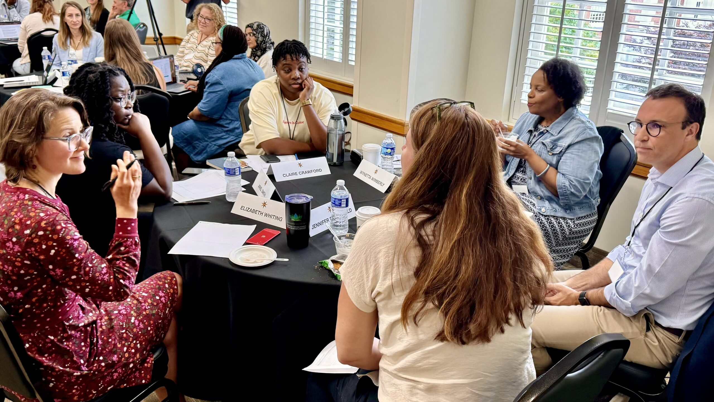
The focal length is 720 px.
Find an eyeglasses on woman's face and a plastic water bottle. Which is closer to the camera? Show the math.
Eyeglasses on woman's face: pixel (75, 139), depth ≈ 223.6 cm
Plastic water bottle: pixel (340, 208), depth ≈ 260.7 cm
Depths: 223.6 < 260.7
Closer: eyeglasses on woman's face
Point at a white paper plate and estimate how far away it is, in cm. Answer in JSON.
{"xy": [252, 255], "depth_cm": 244.5}
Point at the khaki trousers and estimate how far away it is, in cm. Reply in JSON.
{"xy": [599, 322], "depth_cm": 245.4}
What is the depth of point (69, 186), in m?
2.71
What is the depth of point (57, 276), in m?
2.05
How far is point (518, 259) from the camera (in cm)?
183.3
